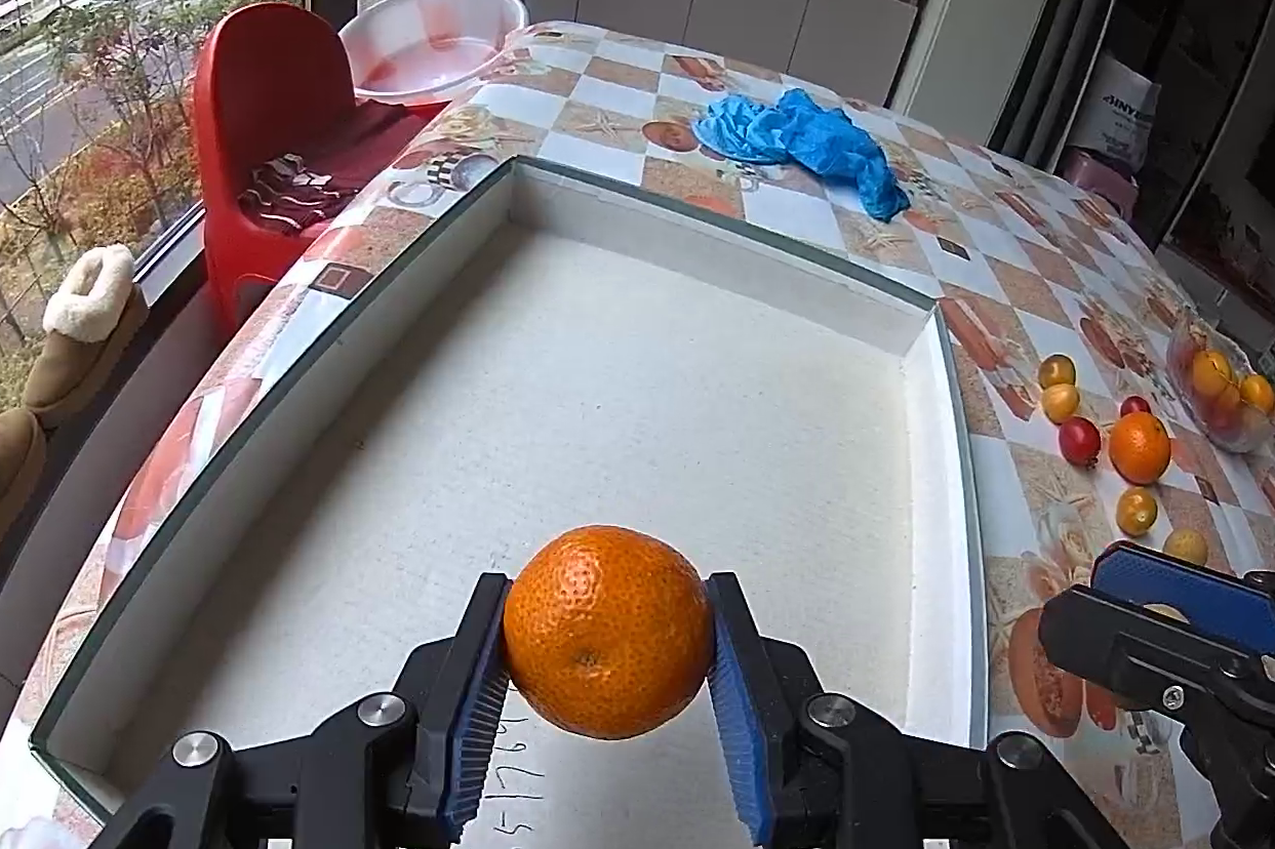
Prompt: If the orange located at (610, 636) were spun around to face directly toward the small pale round fruit located at (1054, 372), which side of the picture would it be facing, right or left?
(A) left (B) right
Response: B

Prompt: If the small pale round fruit located at (1054, 372) is tapped gently on its right side as the camera sees it, so it shifts a bit, are the orange located at (610, 636) and the small pale round fruit located at (1054, 372) further apart or closer together afterwards?
(A) closer together (B) further apart
Response: A

